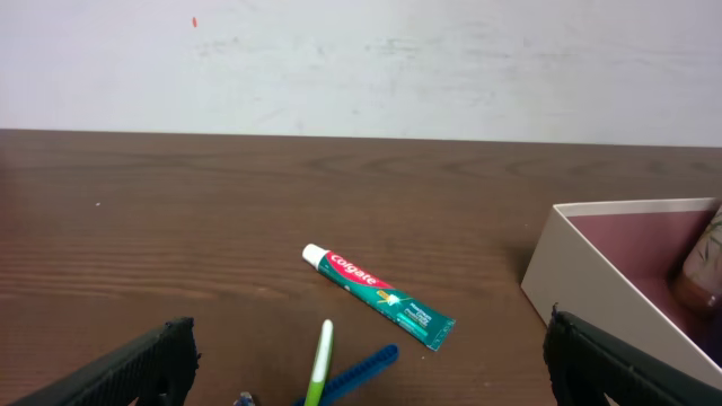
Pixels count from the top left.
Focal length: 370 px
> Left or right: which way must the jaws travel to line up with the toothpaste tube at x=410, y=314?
right
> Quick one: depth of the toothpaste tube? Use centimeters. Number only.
28.9
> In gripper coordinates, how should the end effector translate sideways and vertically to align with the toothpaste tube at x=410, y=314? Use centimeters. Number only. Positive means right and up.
3.7, -13.3
